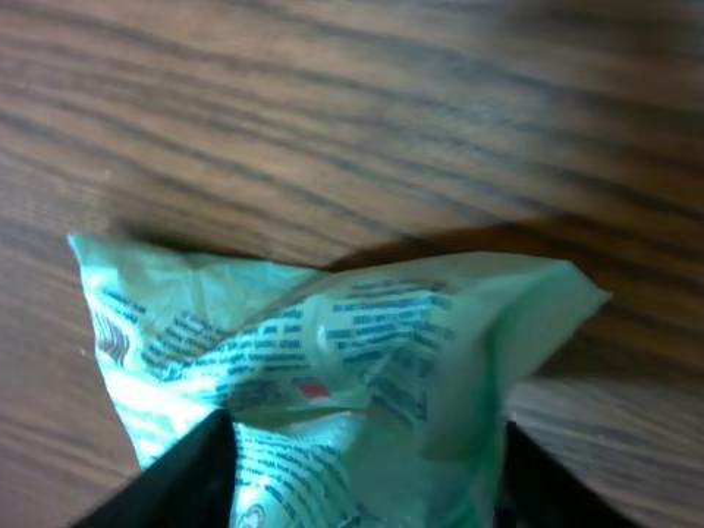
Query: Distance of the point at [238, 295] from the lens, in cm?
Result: 11.5
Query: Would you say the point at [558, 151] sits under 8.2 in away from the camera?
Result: Yep.
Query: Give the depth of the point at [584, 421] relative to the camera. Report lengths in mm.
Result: 103
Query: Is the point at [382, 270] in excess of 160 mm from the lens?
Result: Nope.
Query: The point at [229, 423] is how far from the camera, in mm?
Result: 86
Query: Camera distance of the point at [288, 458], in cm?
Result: 9.2
